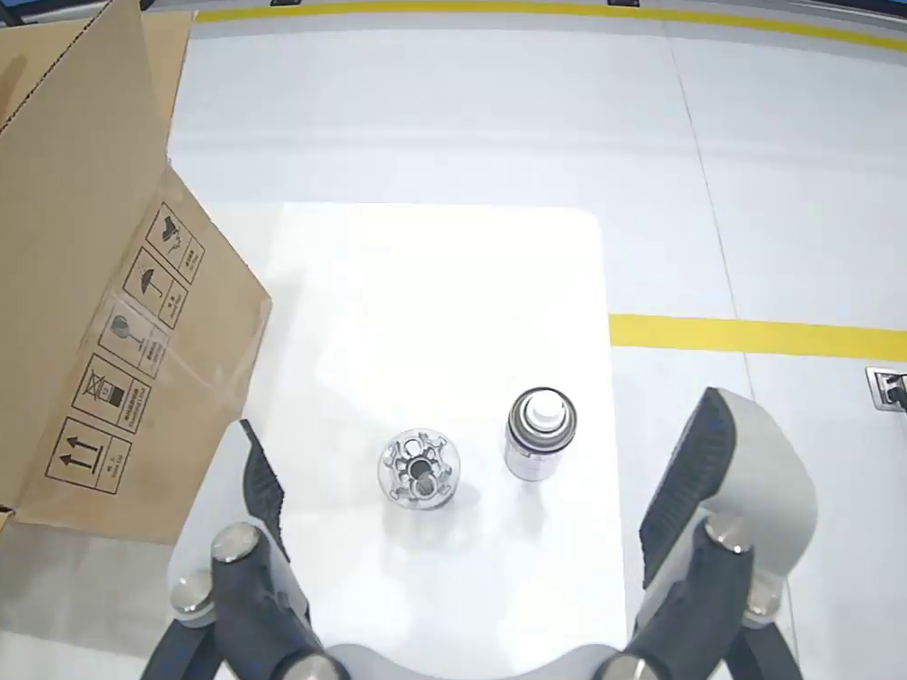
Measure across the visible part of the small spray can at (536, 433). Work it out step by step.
Actual size ≈ 4.3 cm
Endpoints: (505, 432), (573, 436)
Size in pixels = √((573 - 505)² + (436 - 432)²) = 68 px
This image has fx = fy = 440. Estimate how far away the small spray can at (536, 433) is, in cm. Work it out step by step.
Depth = focal length × actual size / size in pixels = 440 × 4.3 / 68 = 27.8 cm
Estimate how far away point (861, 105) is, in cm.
156.5
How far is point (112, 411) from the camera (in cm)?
25.2
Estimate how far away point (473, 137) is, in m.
1.45
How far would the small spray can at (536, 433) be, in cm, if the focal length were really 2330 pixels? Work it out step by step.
Depth = focal length × actual size / size in pixels = 2330 × 4.3 / 68 = 147.3 cm
